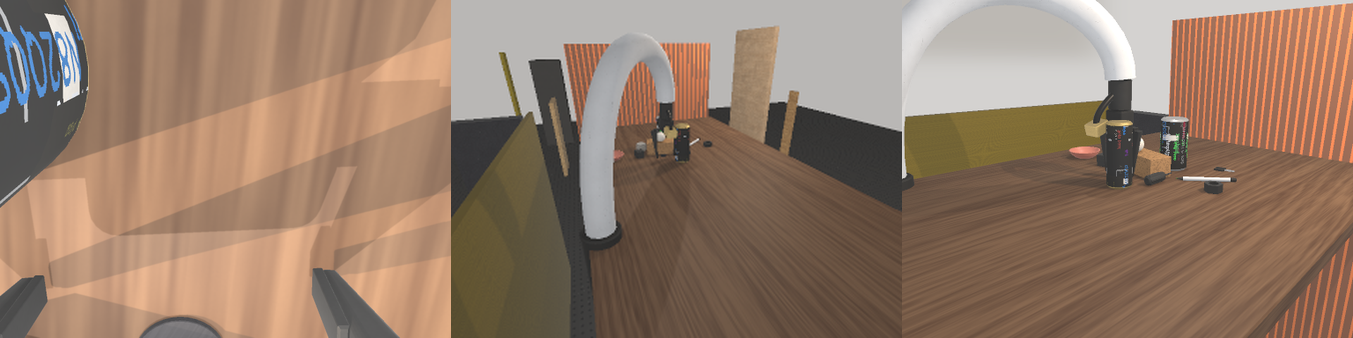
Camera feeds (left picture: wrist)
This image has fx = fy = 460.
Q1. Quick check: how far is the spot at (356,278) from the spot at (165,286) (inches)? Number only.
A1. 1.9

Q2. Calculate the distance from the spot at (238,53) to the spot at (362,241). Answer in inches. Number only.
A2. 2.2

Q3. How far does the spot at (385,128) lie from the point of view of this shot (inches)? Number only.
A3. 4.2

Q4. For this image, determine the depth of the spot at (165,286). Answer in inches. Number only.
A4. 4.6

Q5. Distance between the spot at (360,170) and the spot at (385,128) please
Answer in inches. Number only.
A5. 0.4

